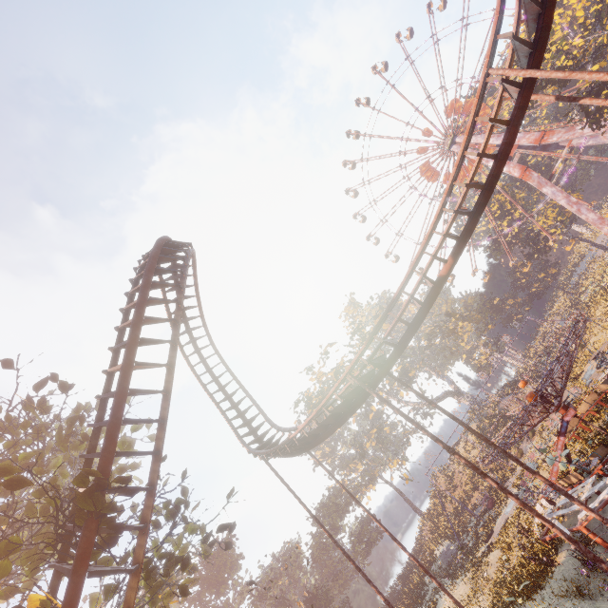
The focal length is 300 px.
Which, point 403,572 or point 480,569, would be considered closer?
point 480,569

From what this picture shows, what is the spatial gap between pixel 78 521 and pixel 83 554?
2.50ft

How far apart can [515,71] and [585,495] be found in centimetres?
1564

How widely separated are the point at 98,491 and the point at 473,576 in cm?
2417

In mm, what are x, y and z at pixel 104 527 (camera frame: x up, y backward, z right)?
(-5922, -8047, -5293)

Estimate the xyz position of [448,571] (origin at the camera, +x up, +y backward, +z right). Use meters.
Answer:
(-26.23, -29.81, 14.21)

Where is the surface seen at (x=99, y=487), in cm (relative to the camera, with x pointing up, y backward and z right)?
(-456, -754, -508)

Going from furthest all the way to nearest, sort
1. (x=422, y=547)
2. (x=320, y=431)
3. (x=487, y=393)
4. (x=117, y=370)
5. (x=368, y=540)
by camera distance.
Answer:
(x=368, y=540), (x=422, y=547), (x=487, y=393), (x=320, y=431), (x=117, y=370)

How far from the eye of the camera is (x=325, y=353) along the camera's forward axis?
4394 centimetres

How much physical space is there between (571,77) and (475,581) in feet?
86.7

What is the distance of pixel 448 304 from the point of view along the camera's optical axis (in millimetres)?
72125

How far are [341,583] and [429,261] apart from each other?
233 feet

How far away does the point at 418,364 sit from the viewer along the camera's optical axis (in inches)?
1959

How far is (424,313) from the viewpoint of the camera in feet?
36.5

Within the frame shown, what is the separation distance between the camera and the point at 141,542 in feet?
27.7

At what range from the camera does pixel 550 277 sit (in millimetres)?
56625

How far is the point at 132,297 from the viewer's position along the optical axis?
12672mm

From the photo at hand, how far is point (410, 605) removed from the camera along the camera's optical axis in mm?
29844

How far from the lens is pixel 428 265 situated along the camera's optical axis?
12.3 metres

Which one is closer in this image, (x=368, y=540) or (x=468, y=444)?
(x=468, y=444)

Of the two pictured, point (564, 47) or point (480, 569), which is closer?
point (480, 569)

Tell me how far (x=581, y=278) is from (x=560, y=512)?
214 feet

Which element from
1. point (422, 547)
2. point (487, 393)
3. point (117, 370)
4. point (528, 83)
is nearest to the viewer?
point (528, 83)
